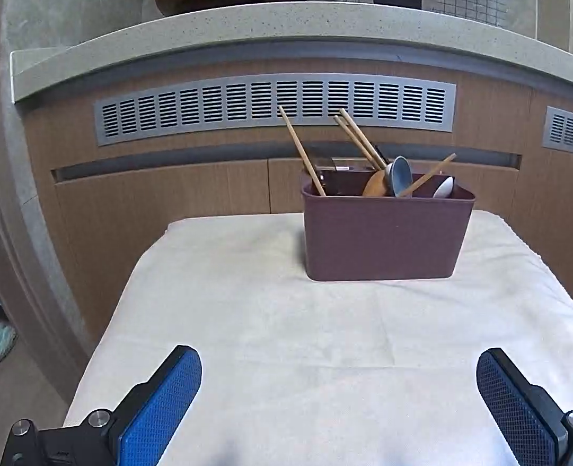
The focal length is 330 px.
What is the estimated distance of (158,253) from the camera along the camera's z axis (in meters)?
0.436

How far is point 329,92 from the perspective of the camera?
44.0cm

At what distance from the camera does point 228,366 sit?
26.0cm

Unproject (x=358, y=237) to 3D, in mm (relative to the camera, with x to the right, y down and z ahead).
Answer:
(73, 4, 328)

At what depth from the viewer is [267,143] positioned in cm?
49.2

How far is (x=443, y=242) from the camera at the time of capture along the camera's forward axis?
1.064 ft

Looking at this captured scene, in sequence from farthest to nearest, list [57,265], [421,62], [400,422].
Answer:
[57,265], [421,62], [400,422]

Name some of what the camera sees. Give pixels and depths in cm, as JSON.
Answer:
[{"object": "cream cloth-covered table", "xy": [337, 370], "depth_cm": 24.9}, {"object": "maroon plastic utensil box", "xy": [387, 235], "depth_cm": 32.4}]

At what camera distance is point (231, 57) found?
423 mm

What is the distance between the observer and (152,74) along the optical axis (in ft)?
1.431

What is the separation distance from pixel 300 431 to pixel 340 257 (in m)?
0.188

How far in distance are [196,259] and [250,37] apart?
1.004 ft

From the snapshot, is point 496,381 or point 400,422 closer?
point 496,381

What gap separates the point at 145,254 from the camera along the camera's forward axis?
0.436m

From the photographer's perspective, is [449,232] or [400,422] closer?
[400,422]

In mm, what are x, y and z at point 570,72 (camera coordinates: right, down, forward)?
(462, -289, 343)

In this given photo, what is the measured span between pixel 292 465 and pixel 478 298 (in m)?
0.261

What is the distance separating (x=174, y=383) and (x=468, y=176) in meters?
0.534
